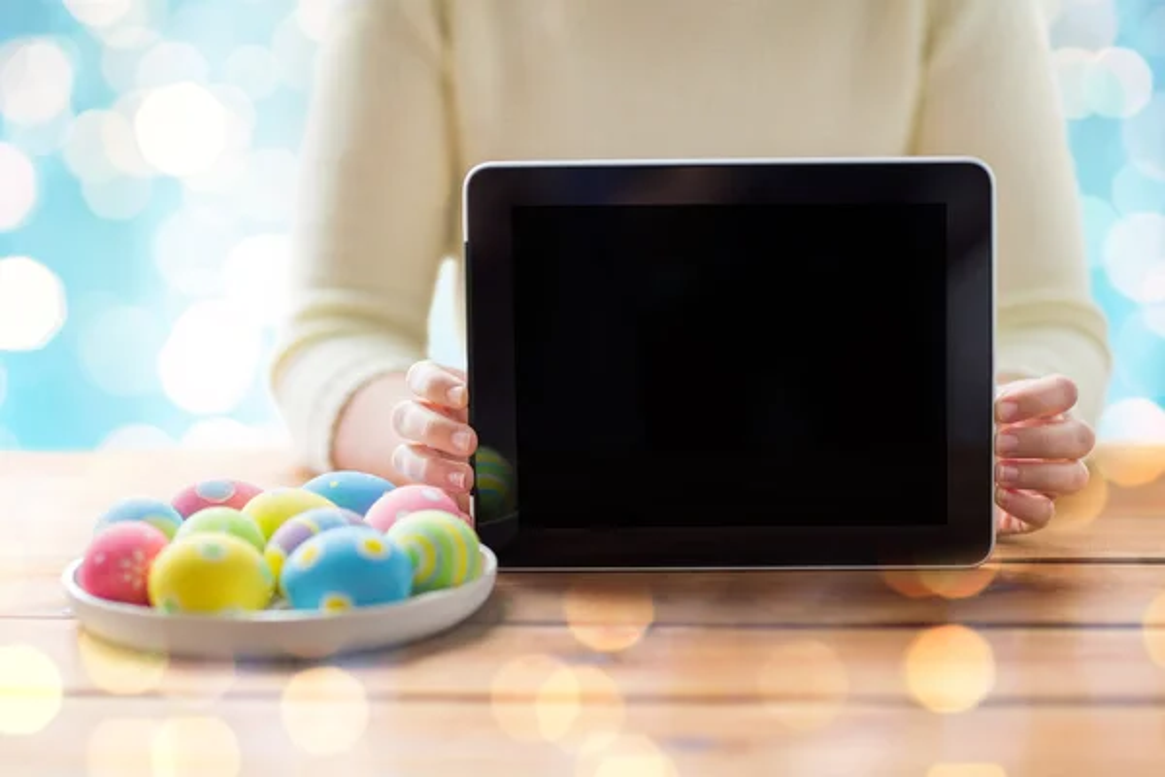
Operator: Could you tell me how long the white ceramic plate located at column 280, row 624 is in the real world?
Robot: ~16.2 centimetres
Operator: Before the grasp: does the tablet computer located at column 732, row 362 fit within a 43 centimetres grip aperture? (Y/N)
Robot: Y
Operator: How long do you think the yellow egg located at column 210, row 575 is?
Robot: ~5.2 centimetres
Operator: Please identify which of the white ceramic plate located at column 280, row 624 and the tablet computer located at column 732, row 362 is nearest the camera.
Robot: the white ceramic plate
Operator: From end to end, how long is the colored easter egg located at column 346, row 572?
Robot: ~5.5 centimetres
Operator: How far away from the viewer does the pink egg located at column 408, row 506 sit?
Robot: ~91.6 centimetres
